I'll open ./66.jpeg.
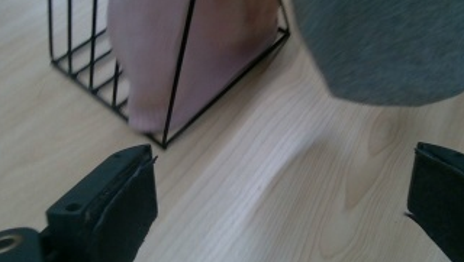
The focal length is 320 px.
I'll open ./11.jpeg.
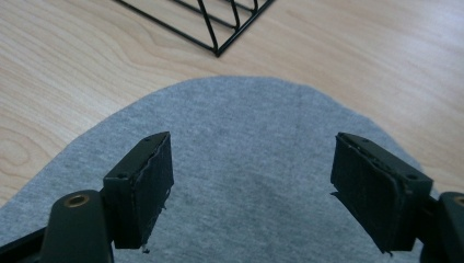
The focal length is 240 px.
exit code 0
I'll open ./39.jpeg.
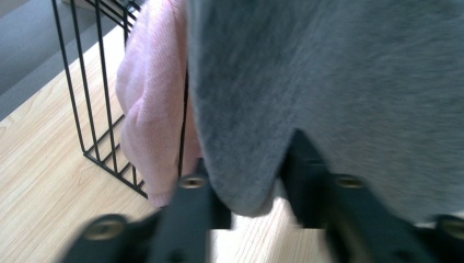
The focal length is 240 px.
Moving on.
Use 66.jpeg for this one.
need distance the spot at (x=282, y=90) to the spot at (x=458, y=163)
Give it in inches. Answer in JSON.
{"value_in": 9.1}
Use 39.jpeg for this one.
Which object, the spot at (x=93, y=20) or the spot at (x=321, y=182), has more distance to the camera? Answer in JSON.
{"value": "spot at (x=93, y=20)"}
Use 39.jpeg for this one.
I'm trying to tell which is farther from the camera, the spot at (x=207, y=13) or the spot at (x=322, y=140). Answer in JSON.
{"value": "spot at (x=322, y=140)"}
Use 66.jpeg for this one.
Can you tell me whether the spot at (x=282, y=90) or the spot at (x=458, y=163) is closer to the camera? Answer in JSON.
{"value": "spot at (x=458, y=163)"}
